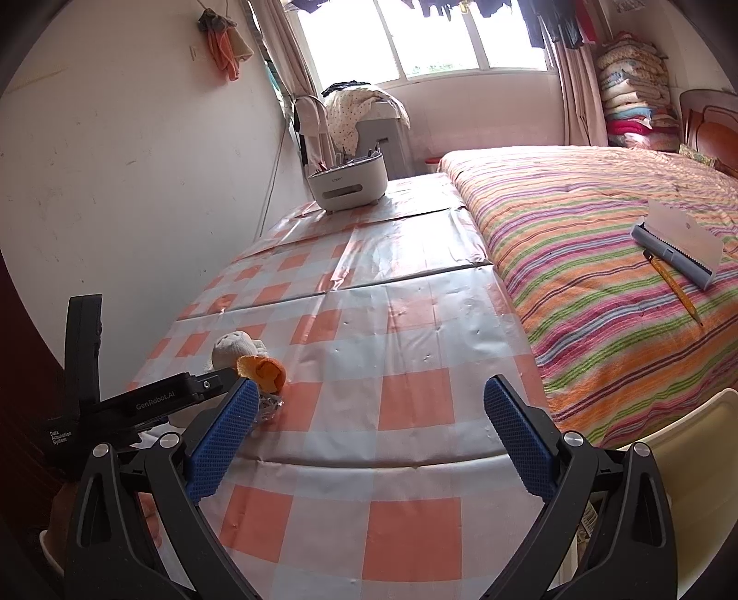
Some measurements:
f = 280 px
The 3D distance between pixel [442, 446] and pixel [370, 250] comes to 35.5 centimetres.
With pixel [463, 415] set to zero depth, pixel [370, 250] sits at 28.4 centimetres.
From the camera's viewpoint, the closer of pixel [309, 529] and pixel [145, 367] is pixel [309, 529].
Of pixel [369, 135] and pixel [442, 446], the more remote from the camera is pixel [369, 135].
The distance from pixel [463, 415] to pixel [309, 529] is 13.5 centimetres.
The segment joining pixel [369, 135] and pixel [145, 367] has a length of 193.8 centimetres.
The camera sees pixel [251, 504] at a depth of 15.9 centimetres.
